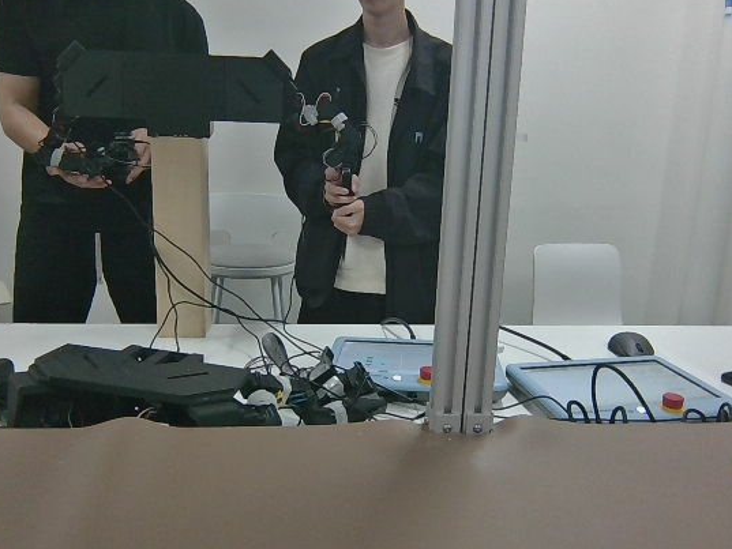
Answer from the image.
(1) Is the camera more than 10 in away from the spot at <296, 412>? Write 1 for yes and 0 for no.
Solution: 1
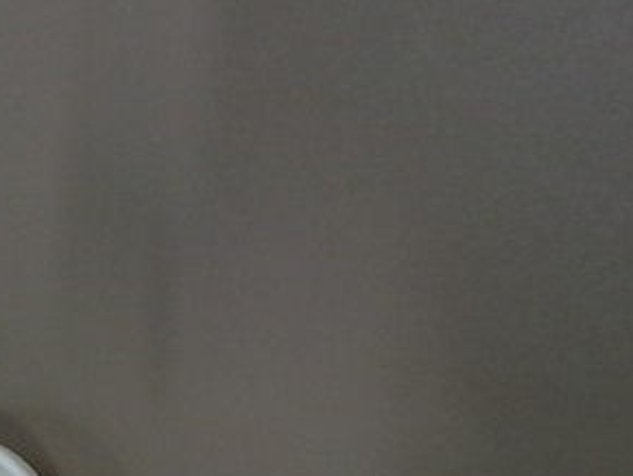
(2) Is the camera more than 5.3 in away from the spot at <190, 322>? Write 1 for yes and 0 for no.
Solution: 1
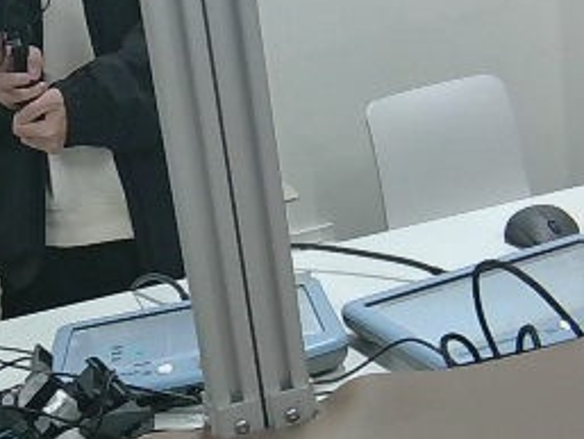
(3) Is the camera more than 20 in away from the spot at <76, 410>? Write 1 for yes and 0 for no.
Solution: 1
